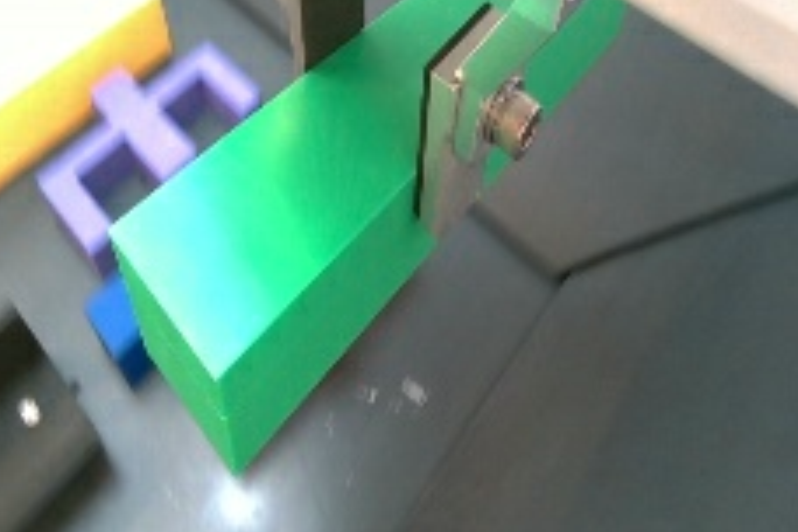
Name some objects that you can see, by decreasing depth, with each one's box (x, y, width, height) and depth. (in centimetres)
purple plastic shape: [38, 42, 221, 234]; 41.2 cm
blue block: [84, 273, 70, 112]; 33.7 cm

